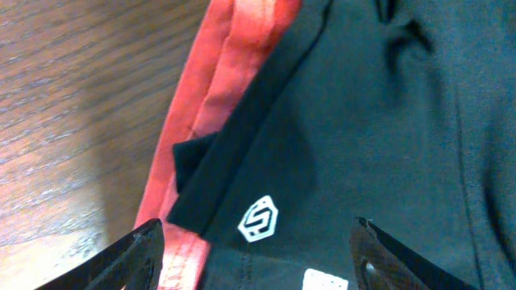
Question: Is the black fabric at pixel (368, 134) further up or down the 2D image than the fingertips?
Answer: Up

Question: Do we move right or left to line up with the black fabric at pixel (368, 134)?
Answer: Right

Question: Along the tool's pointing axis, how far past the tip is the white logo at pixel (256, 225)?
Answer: 16 millimeters

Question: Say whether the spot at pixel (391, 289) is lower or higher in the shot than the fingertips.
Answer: Lower

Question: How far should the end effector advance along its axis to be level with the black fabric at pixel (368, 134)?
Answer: 46 millimeters

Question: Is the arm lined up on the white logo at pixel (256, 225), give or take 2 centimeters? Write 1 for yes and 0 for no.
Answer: 1

